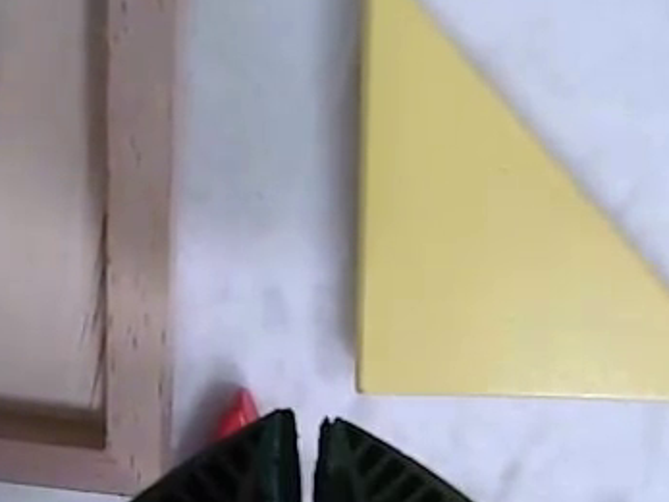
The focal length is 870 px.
(1) Depth of pixel (232,141) from the viewer?
Solution: 145 mm
(2) If I'm looking through this camera, how far away is pixel (128,211)?
Solution: 141 mm
(3) Report the depth value at pixel (581,329).
Solution: 142 mm
(4) How far off is the yellow triangle at pixel (488,273) from whoever took this picture?
Solution: 140 mm
(5) Along the viewing direction, how far away is pixel (635,197)?
Solution: 145 mm
(6) please estimate depth for pixel (411,329)
Solution: 143 mm
